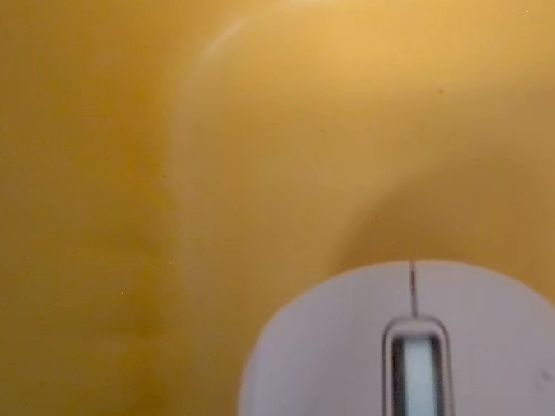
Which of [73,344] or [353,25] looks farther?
[353,25]

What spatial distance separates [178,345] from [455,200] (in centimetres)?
6.5

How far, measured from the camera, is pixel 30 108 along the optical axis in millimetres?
94

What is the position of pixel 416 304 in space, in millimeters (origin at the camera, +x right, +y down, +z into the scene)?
(22, 14, 84)

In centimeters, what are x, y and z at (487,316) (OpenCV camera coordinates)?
(3.3, 1.6, 8.1)

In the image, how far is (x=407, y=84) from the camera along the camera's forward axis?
124 mm

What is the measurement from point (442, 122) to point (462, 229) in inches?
0.91

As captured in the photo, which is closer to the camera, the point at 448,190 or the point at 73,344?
the point at 73,344

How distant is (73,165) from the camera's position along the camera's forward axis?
0.101m

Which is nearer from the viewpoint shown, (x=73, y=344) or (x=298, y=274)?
(x=73, y=344)

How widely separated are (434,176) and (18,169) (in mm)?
76

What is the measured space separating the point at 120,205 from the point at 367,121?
0.053 m

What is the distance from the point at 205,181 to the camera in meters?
0.129

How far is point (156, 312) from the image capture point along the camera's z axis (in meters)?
0.118

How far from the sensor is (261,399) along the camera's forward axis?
87mm

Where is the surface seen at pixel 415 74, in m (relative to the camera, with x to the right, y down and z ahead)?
(0.032, -0.028, 0.124)

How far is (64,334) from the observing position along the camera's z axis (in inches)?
3.75

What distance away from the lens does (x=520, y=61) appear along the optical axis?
118mm

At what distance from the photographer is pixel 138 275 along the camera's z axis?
0.376 feet

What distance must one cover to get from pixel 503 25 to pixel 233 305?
0.084 metres

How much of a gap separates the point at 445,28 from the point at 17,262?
93 mm
